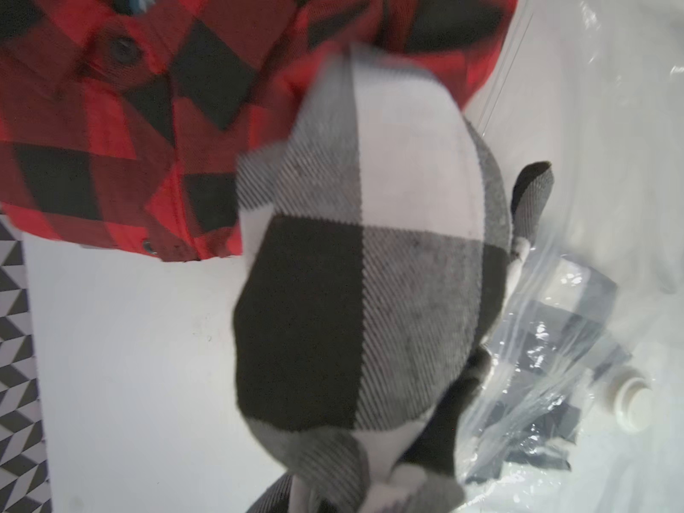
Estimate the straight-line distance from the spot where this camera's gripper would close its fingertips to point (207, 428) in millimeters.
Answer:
266

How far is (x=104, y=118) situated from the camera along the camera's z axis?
0.145 m

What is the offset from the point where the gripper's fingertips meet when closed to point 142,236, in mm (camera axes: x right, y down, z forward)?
(-115, -63, 72)

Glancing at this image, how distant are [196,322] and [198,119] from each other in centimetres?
20.0

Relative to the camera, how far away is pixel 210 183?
15.0cm

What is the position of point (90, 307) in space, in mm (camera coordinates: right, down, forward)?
(-255, 48, 283)

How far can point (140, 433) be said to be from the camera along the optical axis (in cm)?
29.4

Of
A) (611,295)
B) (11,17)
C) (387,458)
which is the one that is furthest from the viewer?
(611,295)

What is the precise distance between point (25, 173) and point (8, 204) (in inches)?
0.89

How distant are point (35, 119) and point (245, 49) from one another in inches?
4.28

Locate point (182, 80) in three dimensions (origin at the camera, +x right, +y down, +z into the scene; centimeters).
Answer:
(-7.8, -8.1, 14.0)

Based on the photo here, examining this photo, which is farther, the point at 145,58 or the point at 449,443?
the point at 145,58

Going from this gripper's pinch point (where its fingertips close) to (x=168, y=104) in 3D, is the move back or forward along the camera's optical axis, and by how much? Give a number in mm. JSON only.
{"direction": "forward", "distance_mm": 51}

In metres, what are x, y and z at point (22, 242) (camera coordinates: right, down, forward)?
(-0.312, -0.013, 0.272)

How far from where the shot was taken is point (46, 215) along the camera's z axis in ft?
0.512

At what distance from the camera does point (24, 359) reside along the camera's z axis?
0.281m

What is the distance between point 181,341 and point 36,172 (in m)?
0.183

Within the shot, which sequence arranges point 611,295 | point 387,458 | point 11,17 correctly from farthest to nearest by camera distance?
1. point 611,295
2. point 11,17
3. point 387,458

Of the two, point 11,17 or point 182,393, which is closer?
point 11,17

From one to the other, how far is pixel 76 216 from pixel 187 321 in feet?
0.483

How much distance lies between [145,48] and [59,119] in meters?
0.055

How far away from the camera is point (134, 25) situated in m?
0.138

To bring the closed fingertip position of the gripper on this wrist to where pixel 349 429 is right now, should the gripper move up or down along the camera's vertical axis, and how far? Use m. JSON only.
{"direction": "up", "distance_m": 0.022}

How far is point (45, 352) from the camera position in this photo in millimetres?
288

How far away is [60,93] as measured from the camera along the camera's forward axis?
5.44 inches

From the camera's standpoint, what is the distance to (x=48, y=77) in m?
0.133
